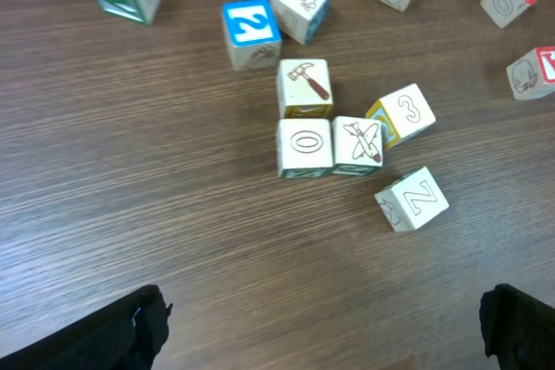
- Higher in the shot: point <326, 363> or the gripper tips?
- The gripper tips are higher in the shot.
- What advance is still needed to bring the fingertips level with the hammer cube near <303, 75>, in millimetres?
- Roughly 145 millimetres.
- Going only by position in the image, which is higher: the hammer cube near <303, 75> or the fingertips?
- The hammer cube near <303, 75> is higher in the image.
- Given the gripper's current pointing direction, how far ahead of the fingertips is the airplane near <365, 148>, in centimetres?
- Something like 12.7 centimetres.
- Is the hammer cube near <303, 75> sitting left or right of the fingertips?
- Hmm, left.
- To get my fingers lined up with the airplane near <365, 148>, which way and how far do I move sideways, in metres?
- 0.024 metres right or so.
